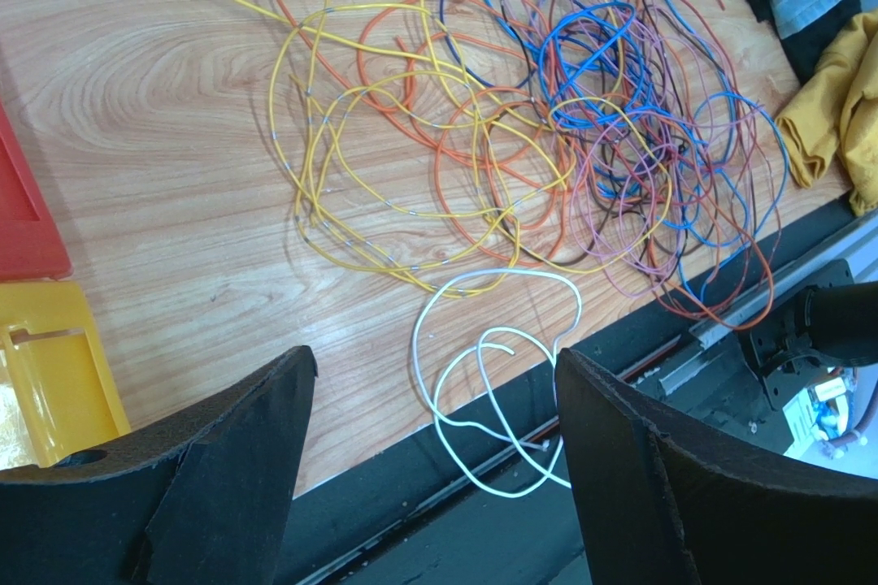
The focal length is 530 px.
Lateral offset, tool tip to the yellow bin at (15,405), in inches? The left/right displacement of the yellow bin at (15,405) relative to the tool tip is 4.4 in to the left.
